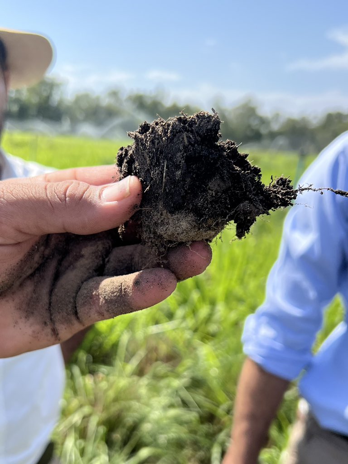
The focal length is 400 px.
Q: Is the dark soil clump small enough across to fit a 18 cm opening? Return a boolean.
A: True
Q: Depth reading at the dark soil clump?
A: 17.0 cm.
